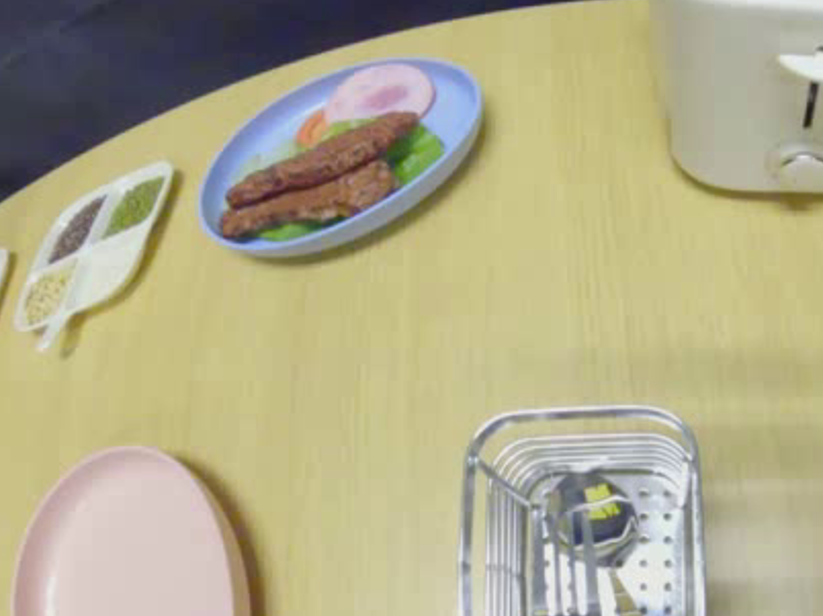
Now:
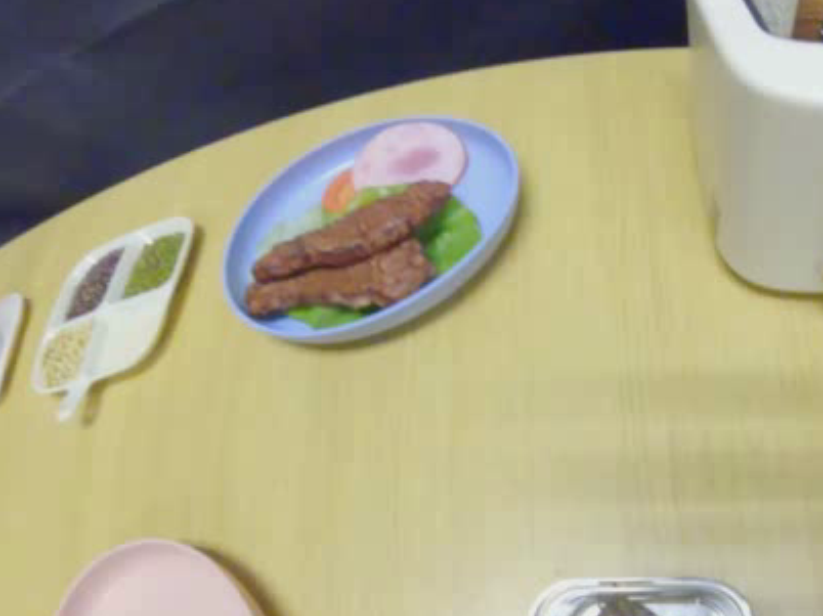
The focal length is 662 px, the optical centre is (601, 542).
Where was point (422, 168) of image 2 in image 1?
[392, 103]
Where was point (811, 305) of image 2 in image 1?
[766, 206]
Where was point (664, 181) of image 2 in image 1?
[624, 105]
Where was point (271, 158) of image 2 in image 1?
[248, 104]
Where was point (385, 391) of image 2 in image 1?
[350, 300]
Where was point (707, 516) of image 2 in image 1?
[664, 402]
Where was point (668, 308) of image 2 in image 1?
[626, 213]
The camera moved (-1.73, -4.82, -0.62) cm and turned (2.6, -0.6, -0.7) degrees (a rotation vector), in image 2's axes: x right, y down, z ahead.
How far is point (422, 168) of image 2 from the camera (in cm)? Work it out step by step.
Match in image 1: (392, 103)
Lens distortion: too large to triangulate
Estimated depth ≈ 36.4 cm
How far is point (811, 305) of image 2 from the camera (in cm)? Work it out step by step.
Match in image 1: (766, 206)
Lens distortion: too large to triangulate
Estimated depth ≈ 33.9 cm
